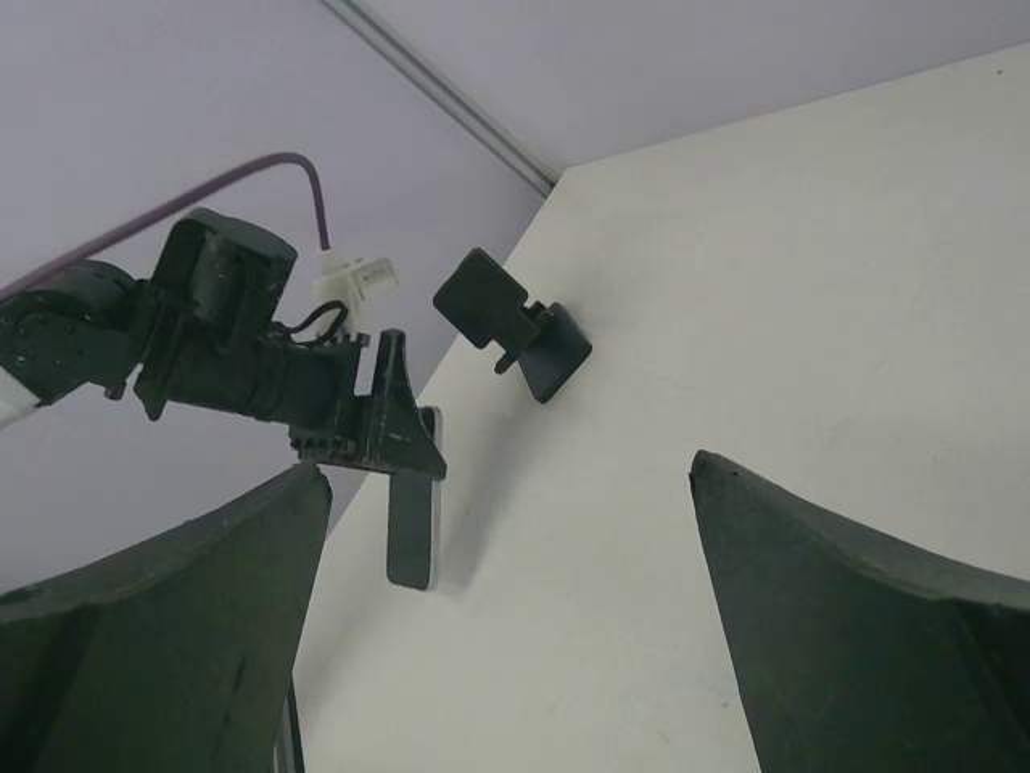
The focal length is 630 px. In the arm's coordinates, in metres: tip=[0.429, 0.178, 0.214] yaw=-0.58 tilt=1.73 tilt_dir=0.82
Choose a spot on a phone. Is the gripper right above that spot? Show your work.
Phone: pixel (412, 519)
Going straight down, the gripper lands at: (905, 728)
Offset right in the picture ≈ -0.266 m
Offset up in the picture ≈ 0.233 m
Picture right, in the arm's axes = (cos(yaw), sin(yaw)) = (cos(-0.58), sin(-0.58)) = (0.836, -0.548)
Picture up, in the arm's axes = (-sin(yaw), cos(yaw)) = (0.548, 0.836)
Move = offset right · picture right + offset up · picture up = -0.266 · (0.836, -0.548) + 0.233 · (0.548, 0.836) = (-0.095, 0.341) m
Target = tip + move = (0.429, 0.178) + (-0.095, 0.341) = (0.334, 0.519) m
Distance to move = √((-0.095)² + 0.341²) = 0.354 m
Lined up (within 0.02 m)? 0.354 ≥ 0.02, so no
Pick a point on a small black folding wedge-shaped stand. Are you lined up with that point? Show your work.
Small black folding wedge-shaped stand: pixel (480, 298)
Going straight down, the gripper lands at: (905, 728)
Offset right in the picture ≈ -0.144 m
Offset up in the picture ≈ 0.385 m
Picture right, in the arm's axes = (cos(yaw), sin(yaw)) = (cos(-0.58), sin(-0.58)) = (0.836, -0.548)
Picture up, in the arm's axes = (-sin(yaw), cos(yaw)) = (0.548, 0.836)
Move = offset right · picture right + offset up · picture up = -0.144 · (0.836, -0.548) + 0.385 · (0.548, 0.836) = (0.091, 0.401) m
Target = tip + move = (0.429, 0.178) + (0.091, 0.401) = (0.520, 0.579) m
Distance to move = √(0.091² + 0.401²) = 0.411 m
Lined up (within 0.02 m)? 0.411 ≥ 0.02, so no
